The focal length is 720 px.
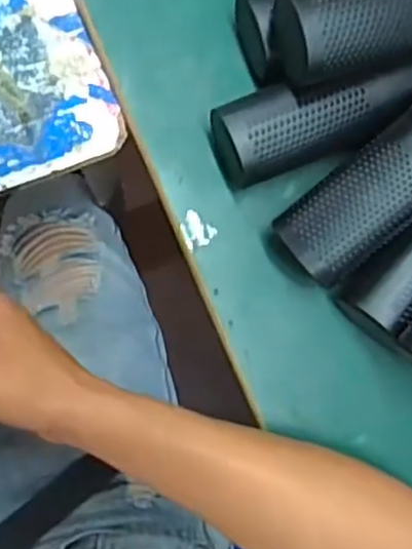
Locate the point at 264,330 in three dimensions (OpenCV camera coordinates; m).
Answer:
(0.038, 0.036, 0.470)

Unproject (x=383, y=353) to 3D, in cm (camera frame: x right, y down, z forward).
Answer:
(11.4, 5.0, 46.9)

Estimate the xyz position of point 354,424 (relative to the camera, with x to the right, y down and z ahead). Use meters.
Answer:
(0.096, 0.096, 0.475)

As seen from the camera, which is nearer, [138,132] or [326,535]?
[326,535]

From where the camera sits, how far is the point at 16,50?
0.480m

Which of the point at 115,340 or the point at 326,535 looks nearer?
the point at 326,535

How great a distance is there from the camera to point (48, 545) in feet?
1.684

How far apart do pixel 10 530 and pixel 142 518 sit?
0.303 ft

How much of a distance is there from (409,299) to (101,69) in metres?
0.253

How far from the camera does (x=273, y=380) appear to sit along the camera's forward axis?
1.540 feet

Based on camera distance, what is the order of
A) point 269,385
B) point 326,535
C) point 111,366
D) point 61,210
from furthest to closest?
point 61,210 → point 111,366 → point 269,385 → point 326,535

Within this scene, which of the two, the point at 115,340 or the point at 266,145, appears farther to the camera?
the point at 115,340

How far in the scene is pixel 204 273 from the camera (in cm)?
46.9

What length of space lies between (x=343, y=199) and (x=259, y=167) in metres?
0.054

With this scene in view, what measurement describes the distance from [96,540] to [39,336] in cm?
18.0

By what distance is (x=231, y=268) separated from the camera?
0.469m

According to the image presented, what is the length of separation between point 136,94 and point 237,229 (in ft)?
0.371

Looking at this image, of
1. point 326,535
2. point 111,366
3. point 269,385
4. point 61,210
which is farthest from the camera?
point 61,210

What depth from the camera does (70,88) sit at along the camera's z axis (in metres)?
0.480

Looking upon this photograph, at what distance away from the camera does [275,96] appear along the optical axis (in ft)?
1.410

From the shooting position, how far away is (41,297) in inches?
24.74

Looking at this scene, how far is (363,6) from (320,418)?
0.839ft

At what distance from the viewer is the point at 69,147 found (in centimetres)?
47.6
